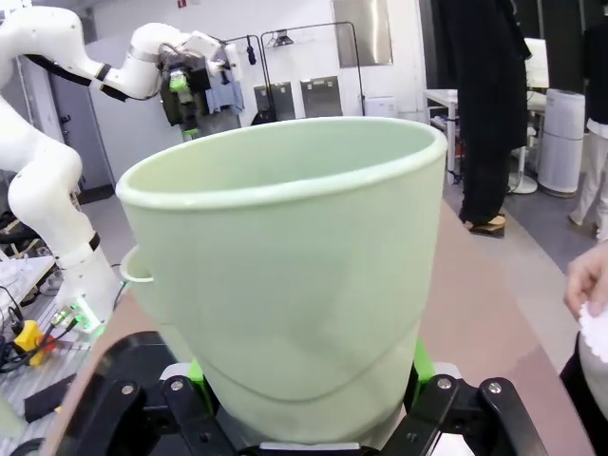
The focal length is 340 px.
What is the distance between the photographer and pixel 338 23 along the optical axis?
3.234m

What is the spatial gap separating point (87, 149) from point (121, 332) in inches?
182.21

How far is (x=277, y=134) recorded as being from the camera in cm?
11.9

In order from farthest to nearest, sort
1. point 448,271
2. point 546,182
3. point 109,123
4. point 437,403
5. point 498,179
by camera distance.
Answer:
point 109,123 → point 546,182 → point 498,179 → point 448,271 → point 437,403

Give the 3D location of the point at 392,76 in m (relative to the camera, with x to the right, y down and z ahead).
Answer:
(0.958, -1.825, 3.552)

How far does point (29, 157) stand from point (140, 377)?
1.609ft

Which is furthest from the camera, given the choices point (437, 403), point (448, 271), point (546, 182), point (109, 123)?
point (109, 123)

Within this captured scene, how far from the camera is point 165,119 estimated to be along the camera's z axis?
11.789ft

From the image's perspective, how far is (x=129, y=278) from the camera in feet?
0.879

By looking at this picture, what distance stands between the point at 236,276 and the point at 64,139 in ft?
17.404

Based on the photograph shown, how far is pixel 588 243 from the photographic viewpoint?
1747mm

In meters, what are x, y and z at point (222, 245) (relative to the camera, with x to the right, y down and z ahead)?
(-0.015, 0.002, 0.060)

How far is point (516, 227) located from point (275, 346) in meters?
2.445

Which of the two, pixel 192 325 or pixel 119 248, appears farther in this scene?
pixel 119 248

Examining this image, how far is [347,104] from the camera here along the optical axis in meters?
3.706

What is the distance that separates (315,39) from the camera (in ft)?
10.907

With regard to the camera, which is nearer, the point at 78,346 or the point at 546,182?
the point at 78,346

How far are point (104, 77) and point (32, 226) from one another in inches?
14.07

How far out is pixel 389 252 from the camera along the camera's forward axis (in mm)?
66

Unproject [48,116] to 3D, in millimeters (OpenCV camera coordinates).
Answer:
(-3471, -1616, 3480)

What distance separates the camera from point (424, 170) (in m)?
0.064

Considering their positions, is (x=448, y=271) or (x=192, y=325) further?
(x=448, y=271)

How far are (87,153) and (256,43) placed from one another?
2724mm
